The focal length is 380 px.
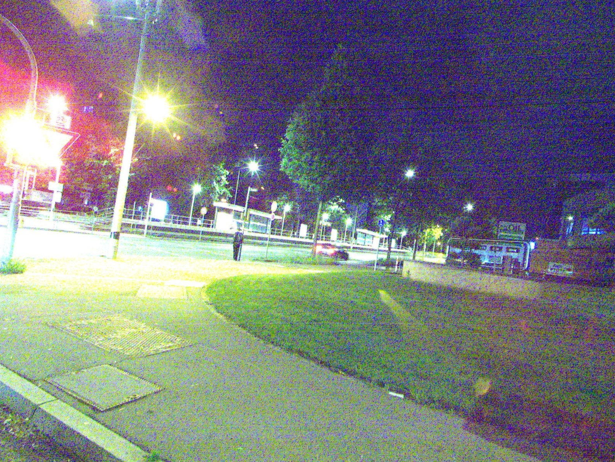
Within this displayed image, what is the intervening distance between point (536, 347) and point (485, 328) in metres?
0.67

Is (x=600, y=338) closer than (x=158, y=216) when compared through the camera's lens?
Yes

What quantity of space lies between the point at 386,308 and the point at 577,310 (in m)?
3.42

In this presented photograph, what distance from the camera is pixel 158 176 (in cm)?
7086

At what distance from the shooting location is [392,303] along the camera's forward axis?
644 cm

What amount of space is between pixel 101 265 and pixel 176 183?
55385 mm

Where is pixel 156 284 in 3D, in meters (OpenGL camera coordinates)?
(-3.50, -1.19, -8.73)

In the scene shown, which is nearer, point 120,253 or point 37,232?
point 120,253

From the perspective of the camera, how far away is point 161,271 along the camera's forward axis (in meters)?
11.2

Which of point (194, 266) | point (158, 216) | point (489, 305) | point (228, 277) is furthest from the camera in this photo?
point (158, 216)

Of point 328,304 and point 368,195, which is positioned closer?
point 328,304

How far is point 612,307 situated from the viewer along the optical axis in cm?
799

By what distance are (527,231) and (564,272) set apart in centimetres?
755

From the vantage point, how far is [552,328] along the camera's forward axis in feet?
18.3

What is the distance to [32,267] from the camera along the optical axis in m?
9.36

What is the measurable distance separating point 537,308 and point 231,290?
585 cm

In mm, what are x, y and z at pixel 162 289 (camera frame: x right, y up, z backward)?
(-3148, -1214, -8205)

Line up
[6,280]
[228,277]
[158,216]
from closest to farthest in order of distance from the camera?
1. [6,280]
2. [228,277]
3. [158,216]

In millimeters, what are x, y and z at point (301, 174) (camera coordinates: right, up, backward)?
(-399, 3683, -25859)

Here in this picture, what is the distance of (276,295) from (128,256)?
10.3 metres

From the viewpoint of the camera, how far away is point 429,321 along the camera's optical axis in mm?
5748

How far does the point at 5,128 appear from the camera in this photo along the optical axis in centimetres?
4245

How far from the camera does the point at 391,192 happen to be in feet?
117
